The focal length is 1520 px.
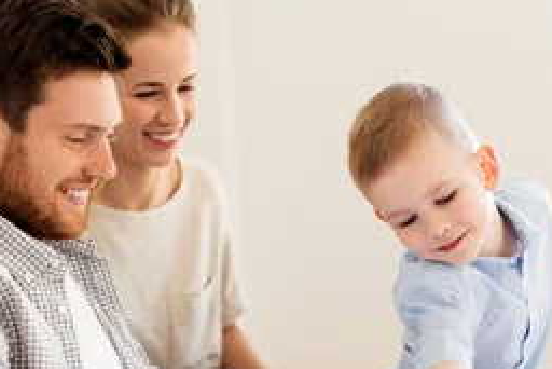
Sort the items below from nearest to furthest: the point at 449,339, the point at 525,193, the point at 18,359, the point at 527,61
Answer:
the point at 18,359
the point at 449,339
the point at 525,193
the point at 527,61

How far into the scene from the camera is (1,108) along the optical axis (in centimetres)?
154

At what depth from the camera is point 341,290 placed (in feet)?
12.4

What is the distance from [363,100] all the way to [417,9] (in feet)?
0.84

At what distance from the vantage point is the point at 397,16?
3713mm

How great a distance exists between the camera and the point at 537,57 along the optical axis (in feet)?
12.1

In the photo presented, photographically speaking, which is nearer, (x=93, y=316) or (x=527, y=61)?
(x=93, y=316)

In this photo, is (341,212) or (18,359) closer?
(18,359)

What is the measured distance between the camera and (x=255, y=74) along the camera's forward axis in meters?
3.74

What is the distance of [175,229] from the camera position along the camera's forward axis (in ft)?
7.43

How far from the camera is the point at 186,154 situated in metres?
3.51

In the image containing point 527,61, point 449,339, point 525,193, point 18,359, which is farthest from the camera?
point 527,61

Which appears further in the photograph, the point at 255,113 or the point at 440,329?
the point at 255,113

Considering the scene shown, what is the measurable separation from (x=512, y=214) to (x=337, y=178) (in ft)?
5.93

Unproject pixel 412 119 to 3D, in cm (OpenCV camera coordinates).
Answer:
(16, -7, 176)

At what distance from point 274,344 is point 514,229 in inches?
75.0

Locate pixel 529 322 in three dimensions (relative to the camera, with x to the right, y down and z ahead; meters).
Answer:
(0.32, 0.17, 1.89)

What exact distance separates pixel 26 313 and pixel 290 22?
2.44m

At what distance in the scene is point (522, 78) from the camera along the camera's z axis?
371 cm

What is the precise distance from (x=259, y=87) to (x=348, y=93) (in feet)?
0.72

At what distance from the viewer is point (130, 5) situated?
216 cm

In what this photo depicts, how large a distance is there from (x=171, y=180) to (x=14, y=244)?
82cm

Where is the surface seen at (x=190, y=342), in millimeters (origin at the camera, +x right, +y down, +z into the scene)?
(-127, 235, 2262)
